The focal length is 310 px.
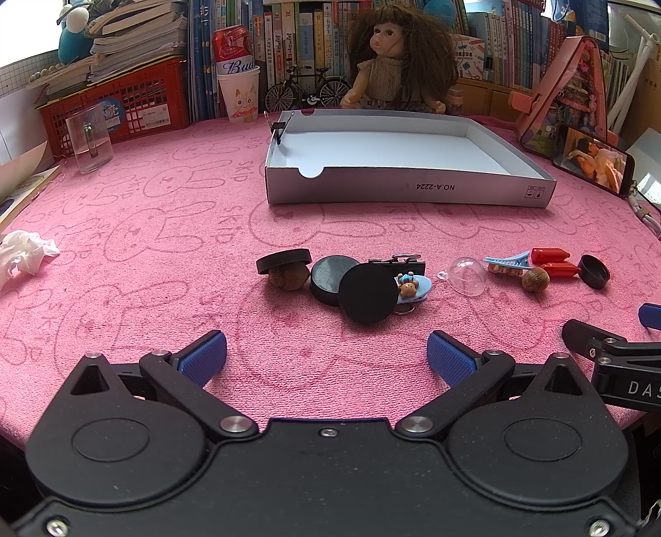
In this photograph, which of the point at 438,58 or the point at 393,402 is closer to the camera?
the point at 393,402

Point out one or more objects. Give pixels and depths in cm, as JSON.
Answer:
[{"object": "black discs", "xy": [366, 293], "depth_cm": 16.6}]

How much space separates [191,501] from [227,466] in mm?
11

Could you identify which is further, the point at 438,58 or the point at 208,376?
the point at 438,58

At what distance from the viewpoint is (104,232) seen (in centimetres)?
24.0

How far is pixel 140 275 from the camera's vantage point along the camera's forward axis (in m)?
0.197

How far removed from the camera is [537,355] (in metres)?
0.148

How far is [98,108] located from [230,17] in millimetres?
296

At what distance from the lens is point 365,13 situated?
416mm

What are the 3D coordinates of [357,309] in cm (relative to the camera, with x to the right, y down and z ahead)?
(1.6, 2.6, 16.5)

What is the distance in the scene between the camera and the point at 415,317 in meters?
0.173

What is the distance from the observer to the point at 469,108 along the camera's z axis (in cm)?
55.2

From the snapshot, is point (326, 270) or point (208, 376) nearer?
point (208, 376)

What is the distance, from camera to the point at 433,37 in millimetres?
382

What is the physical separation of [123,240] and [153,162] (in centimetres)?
20.2

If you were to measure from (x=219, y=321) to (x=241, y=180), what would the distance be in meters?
0.186

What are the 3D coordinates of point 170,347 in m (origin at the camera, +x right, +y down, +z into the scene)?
(-0.089, 0.049, 0.152)

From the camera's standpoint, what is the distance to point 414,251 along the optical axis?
0.218 metres
